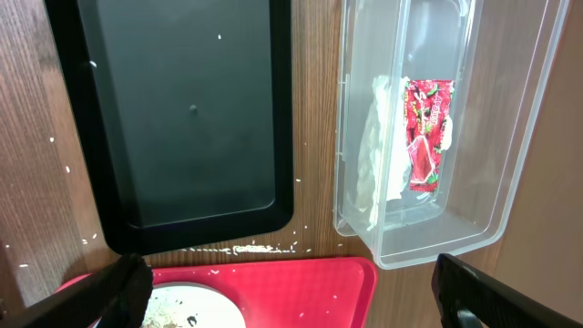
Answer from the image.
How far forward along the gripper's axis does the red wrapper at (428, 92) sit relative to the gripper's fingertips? roughly 26.7 centimetres
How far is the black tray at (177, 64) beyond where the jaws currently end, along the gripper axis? roughly 22.3 centimetres
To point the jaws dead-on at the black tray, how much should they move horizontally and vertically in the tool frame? left 10.9 centimetres, up 3.5 centimetres
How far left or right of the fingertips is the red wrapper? right 15.5 centimetres
